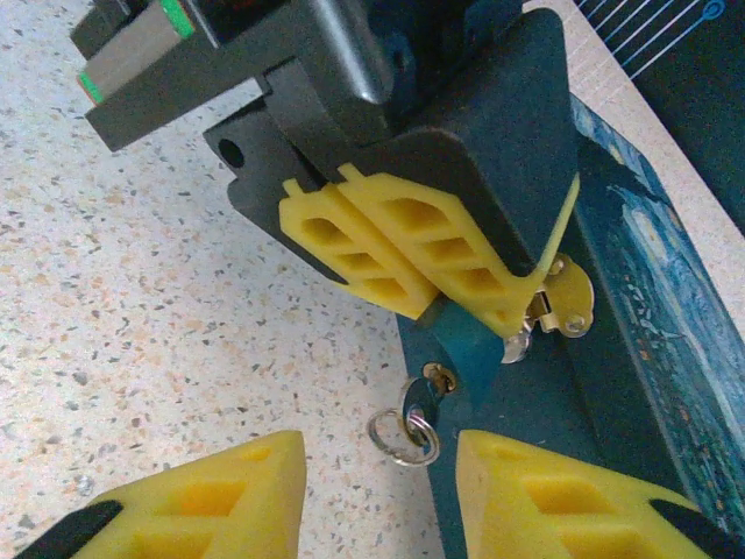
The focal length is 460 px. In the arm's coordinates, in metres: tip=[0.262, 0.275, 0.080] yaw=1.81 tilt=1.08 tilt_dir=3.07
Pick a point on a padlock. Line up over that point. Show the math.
Padlock: at (466, 346)
Where the gripper would land: (272, 489)
Gap right in the image ≈ 0.016 m
Gap up in the image ≈ 0.023 m
Image right, in the arm's axes = (cos(yaw), sin(yaw)) = (cos(1.81), sin(1.81)) = (-0.237, 0.972)
Image up, in the arm's axes = (-sin(yaw), cos(yaw)) = (-0.972, -0.237)
Move = gap right × image right + gap up × image up = 0.016 × (-0.237, 0.972) + 0.023 × (-0.972, -0.237) = (-0.026, 0.010) m
Goal = tip + move = (0.262, 0.275) + (-0.026, 0.010) = (0.236, 0.285) m
Length of the move = √((-0.026)² + 0.010²) = 0.028 m
Lined up before the move (within 0.02 m)? 0.028 ≥ 0.02, so no
